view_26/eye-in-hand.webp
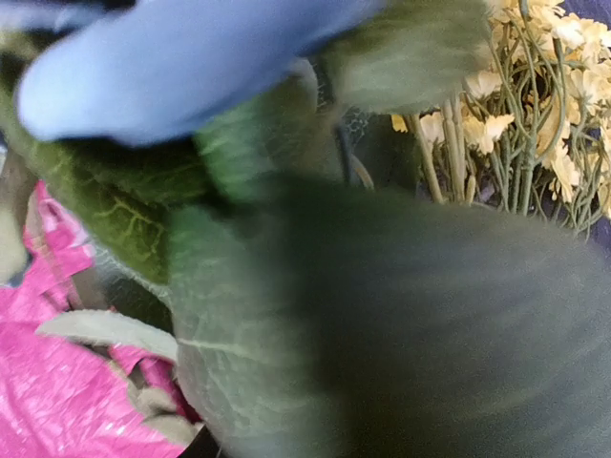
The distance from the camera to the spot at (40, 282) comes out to 0.12 m.
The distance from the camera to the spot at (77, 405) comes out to 0.13 m.
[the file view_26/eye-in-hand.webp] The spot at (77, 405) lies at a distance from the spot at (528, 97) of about 0.24 m.
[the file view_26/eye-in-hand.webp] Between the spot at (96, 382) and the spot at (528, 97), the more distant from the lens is the spot at (96, 382).
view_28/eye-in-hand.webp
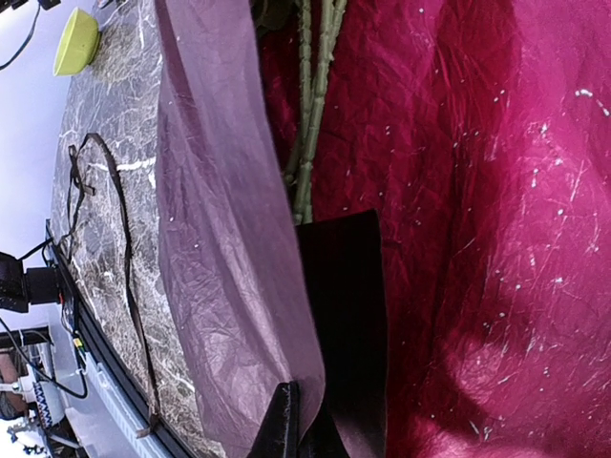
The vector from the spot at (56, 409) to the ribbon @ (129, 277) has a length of 0.61 m.
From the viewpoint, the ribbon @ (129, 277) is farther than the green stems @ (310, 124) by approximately 0.12 m.
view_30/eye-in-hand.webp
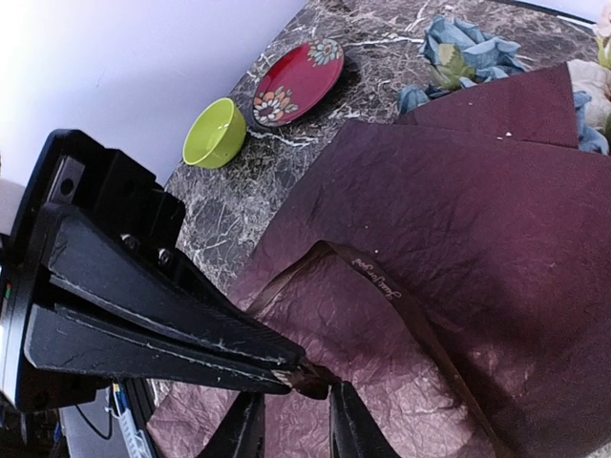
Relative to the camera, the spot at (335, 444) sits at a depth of 0.06 m.
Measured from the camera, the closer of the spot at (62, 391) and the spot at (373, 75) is the spot at (62, 391).
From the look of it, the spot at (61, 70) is 0.42 m from the camera.
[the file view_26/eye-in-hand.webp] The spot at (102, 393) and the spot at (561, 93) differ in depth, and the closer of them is the spot at (561, 93).
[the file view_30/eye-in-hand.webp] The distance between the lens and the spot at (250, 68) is 0.56 m.
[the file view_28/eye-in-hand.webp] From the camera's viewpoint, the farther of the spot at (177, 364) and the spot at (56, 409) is the spot at (56, 409).
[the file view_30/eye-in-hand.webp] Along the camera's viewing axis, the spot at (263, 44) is 0.57 m out.
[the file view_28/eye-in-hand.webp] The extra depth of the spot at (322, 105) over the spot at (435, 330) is 0.03 m.
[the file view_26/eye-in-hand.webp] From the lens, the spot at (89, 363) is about 0.12 m away.
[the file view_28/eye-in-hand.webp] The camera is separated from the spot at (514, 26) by 0.09 m.
